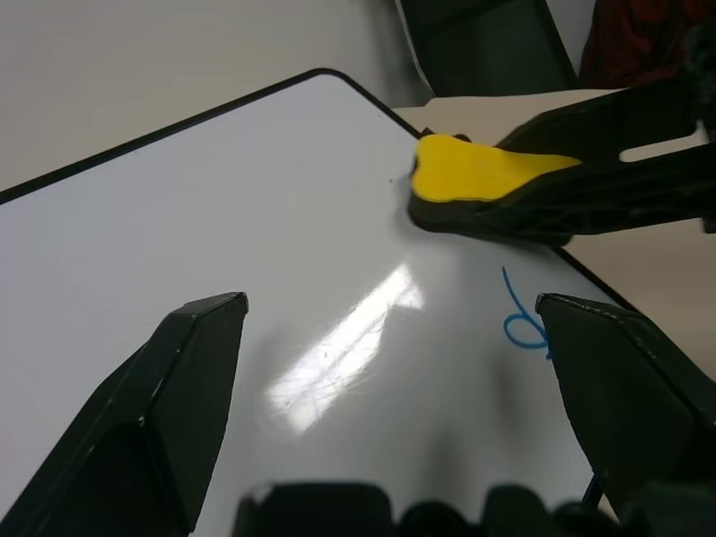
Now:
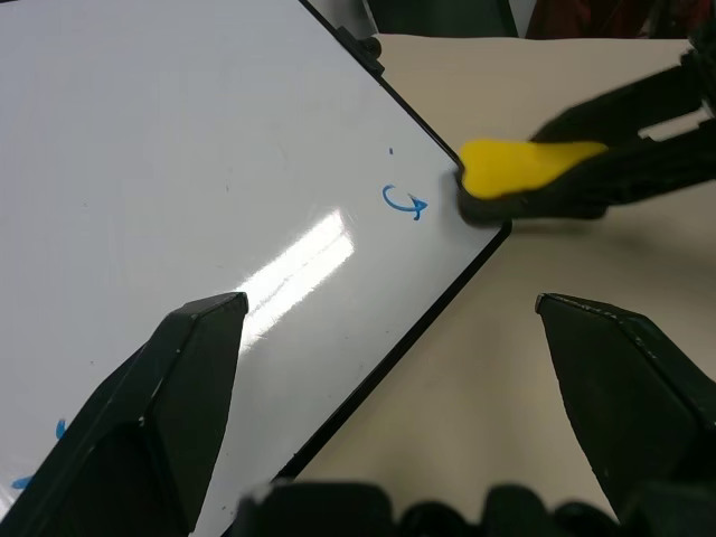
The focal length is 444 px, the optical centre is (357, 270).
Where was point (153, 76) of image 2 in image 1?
[230, 201]
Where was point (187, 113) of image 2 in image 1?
[267, 238]
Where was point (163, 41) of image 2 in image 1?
[238, 161]
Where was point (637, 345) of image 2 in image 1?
on the gripper
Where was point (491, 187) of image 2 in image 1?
moved
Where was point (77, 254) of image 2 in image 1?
hidden
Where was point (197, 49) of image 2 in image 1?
[273, 163]
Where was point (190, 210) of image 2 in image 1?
[279, 358]
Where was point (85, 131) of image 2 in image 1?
[161, 275]
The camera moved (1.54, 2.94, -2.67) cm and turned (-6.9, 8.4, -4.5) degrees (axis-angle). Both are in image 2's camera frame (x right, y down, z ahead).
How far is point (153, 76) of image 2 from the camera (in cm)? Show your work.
Match in image 1: (230, 201)
Lens distortion: small
Corrected for the turn = (230, 201) rotated by (6.9, -8.4, 4.5) degrees = (160, 126)
Disparity in y = 126 − 76 = 50 px
Pixels from centre = 126 − 270 = -144 px
Depth = (focal length × move down − pixels from centre × move ahead) ÷ disparity = (444 × 2.94 − (-144) × (-2.67)) ÷ 50 = (1305.36 − 384.48) ÷ 50 = 920.88 ÷ 50 = 18.4 cm
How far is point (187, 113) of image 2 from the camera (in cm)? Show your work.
Match in image 1: (267, 238)
Lens distortion: small
Corrected for the turn = (267, 238) rotated by (6.9, -8.4, 4.5) degrees = (200, 171)
Disparity in y = 171 − 113 = 58 px
Pixels from centre = 171 − 270 = -99 px
Depth = (focal length × move down − pixels from centre × move ahead) ÷ disparity = (444 × 2.94 − (-99) × (-2.67)) ÷ 58 = (1305.36 − 264.33) ÷ 58 = 1041.03 ÷ 58 = 17.9 cm
